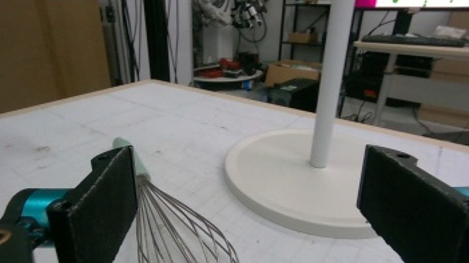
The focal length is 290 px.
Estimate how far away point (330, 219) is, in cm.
24.2
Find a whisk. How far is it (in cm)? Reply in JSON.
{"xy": [182, 247], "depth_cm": 23.0}
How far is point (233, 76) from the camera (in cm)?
290.8
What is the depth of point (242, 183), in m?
0.291
